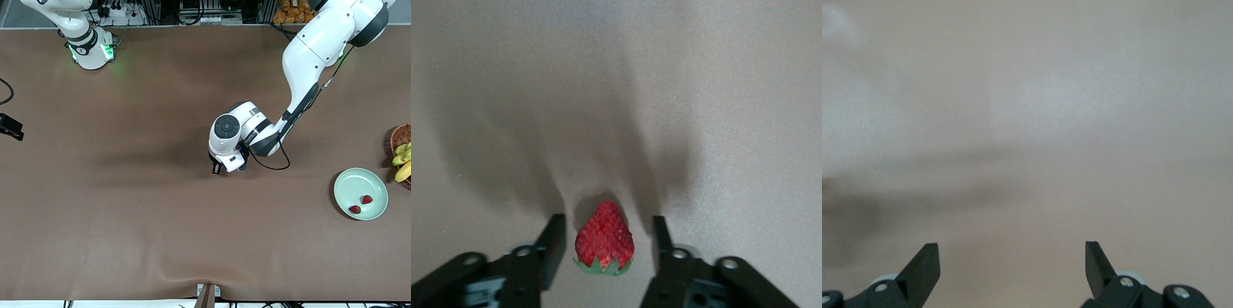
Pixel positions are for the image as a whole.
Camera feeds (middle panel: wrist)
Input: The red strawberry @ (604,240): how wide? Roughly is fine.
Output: 0.03 m
